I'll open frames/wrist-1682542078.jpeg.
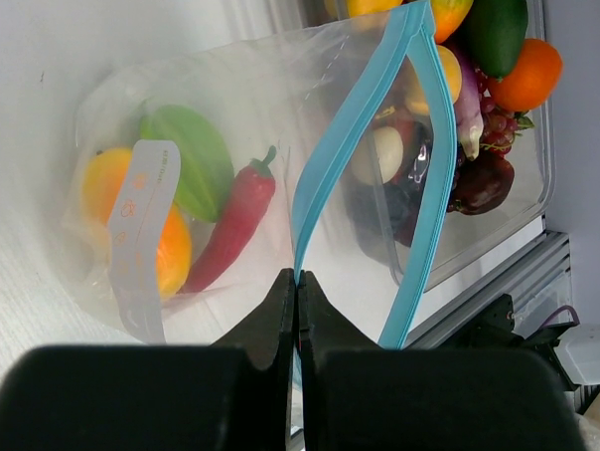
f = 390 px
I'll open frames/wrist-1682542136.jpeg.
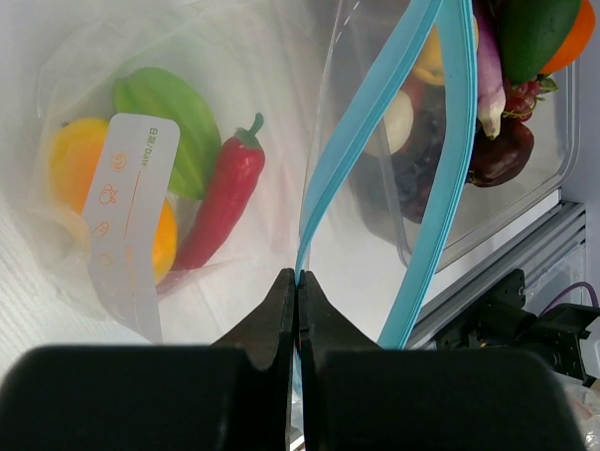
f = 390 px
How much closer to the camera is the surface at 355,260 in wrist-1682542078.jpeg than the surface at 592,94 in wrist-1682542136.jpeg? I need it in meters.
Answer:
0.142 metres
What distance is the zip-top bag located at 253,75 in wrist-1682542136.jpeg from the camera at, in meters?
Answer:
0.329 metres
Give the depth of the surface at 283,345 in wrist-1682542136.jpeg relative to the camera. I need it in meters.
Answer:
0.078 metres
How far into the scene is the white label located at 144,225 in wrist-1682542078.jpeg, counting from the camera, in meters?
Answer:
0.237 metres
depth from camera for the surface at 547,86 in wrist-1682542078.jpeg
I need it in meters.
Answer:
0.419 metres
